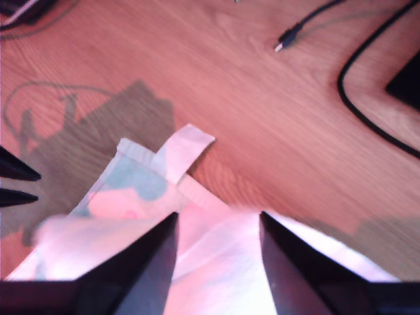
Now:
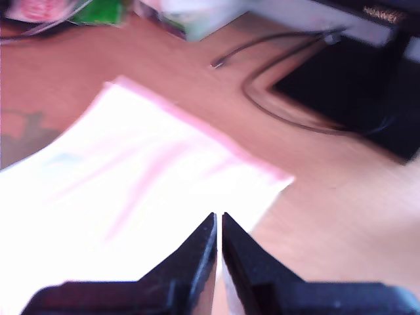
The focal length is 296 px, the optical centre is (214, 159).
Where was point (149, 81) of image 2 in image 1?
[184, 85]
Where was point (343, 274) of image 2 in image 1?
out of view
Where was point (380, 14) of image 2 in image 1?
out of view
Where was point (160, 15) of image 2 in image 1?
out of view
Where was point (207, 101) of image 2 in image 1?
[279, 120]
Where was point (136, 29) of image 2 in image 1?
out of view
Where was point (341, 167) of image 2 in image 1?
out of view
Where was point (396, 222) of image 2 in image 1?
out of view
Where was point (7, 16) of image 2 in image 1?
out of view
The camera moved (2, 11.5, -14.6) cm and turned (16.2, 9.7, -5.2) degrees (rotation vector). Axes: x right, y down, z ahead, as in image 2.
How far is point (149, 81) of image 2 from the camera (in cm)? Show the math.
Same point in image 1: (184, 85)
Lens distortion: small
With the camera's turn undone = (184, 85) rotated by (-16.2, -9.7, 5.2) degrees = (137, 165)
Parallax in y = 165 - 81 = 84 px
Pixels from centre = 165 - 159 = 6 px
Depth = (focal length * move down - pixels from centre * move ahead) / parallax = (296 * 11.5 - 6 * (-14.6)) / 84 = (3404 - (-87.6)) / 84 = 3491.6 / 84 = 41.6 cm
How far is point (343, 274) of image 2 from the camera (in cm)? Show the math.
Same point in image 1: out of view, so can't triangulate
Depth ≈ 23.9 cm
